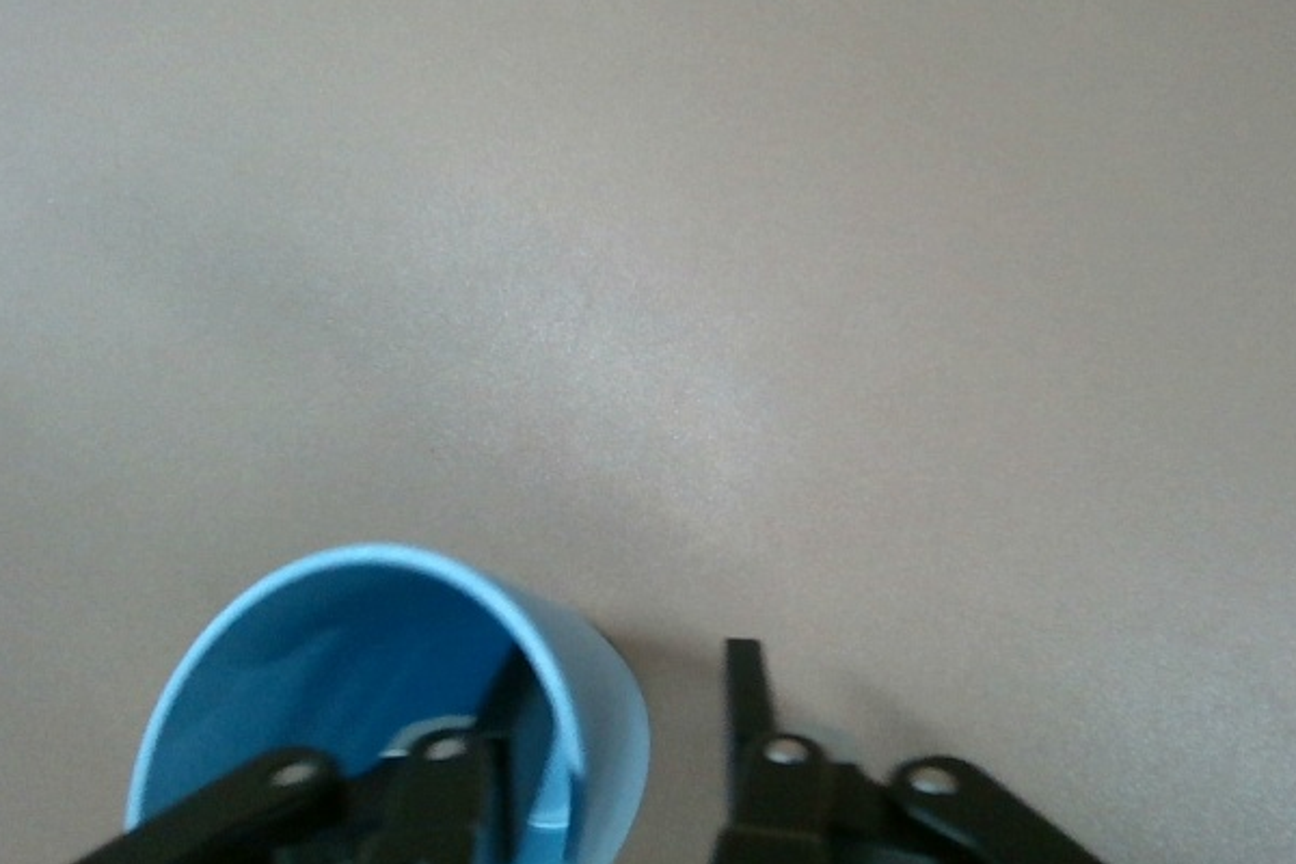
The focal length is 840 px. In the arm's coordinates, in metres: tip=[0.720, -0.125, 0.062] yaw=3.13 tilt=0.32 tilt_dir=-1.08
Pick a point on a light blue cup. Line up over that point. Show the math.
Light blue cup: pixel (359, 642)
Going straight down, the gripper lands at: (636, 718)
Gap right in the picture ≈ -0.059 m
Gap up in the picture ≈ 0.015 m
Picture right, in the arm's axes = (cos(yaw), sin(yaw)) = (cos(3.13), sin(3.13)) = (-1.000, 0.012)
Picture up, in the arm's axes = (-sin(yaw), cos(yaw)) = (-0.012, -1.000)
Move = gap right * picture right + gap up * picture up = -0.059 * (-1.000, 0.012) + 0.015 * (-0.012, -1.000) = (0.059, -0.016) m
Target = tip + move = (0.720, -0.125) + (0.059, -0.016) = (0.779, -0.141) m
Length of the move = sqrt(0.059^2 + (-0.016)^2) = 0.061 m
Already lined up (within 0.02 m)? 0.061 >= 0.02, so no
